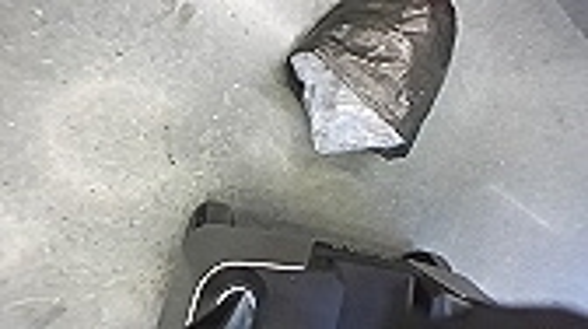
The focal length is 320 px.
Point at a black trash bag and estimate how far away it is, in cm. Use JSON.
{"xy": [369, 61], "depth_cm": 58.4}
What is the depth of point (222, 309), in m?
0.11
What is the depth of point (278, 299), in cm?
46.7
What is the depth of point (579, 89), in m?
1.08
